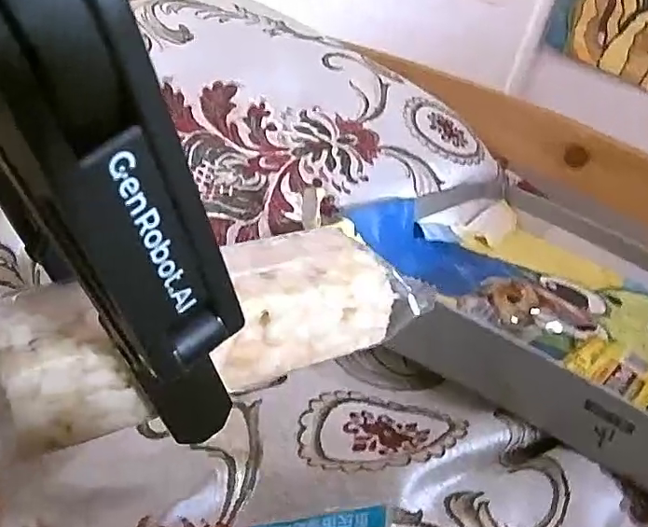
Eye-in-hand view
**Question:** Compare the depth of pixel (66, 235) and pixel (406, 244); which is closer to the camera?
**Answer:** Pixel (66, 235).

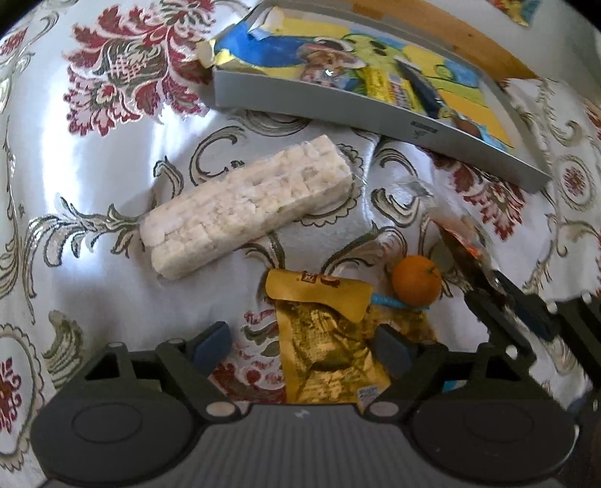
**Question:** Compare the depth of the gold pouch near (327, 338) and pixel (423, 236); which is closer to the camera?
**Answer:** The gold pouch near (327, 338).

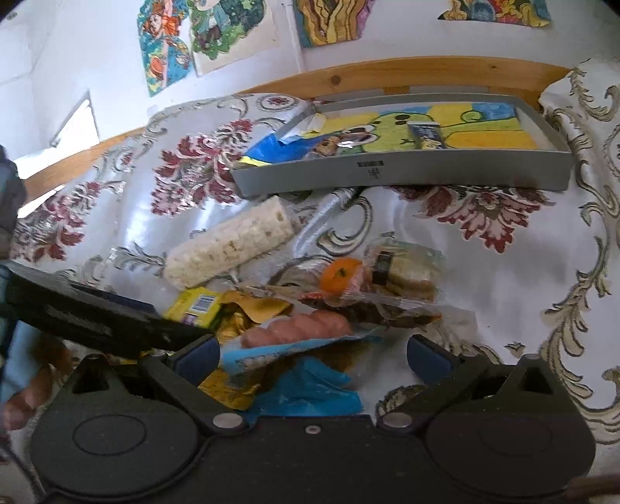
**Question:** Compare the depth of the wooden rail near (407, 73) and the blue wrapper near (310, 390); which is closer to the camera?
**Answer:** The blue wrapper.

